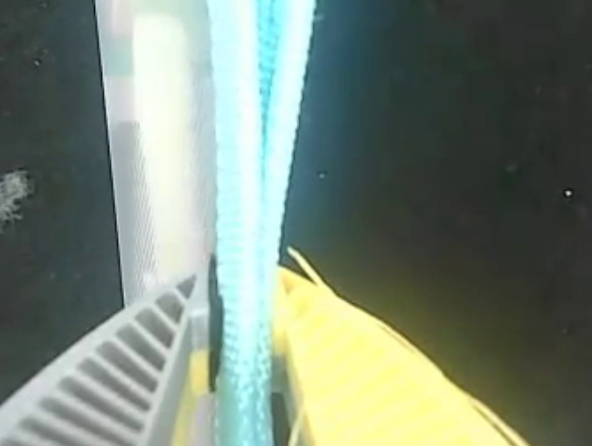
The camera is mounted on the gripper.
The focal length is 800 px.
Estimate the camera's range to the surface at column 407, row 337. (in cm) 24.8 centimetres
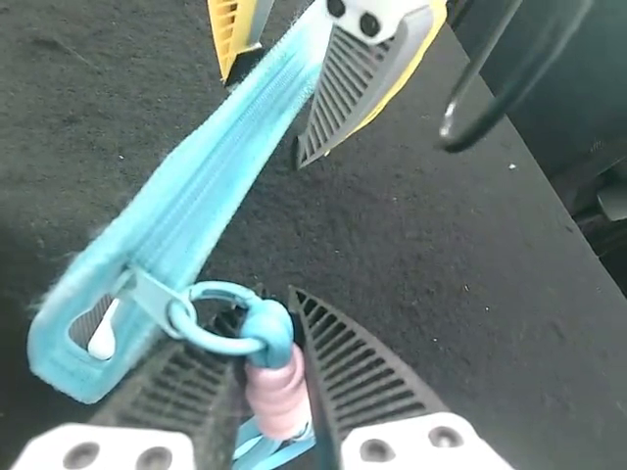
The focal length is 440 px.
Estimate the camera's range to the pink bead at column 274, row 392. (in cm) 11.1 centimetres
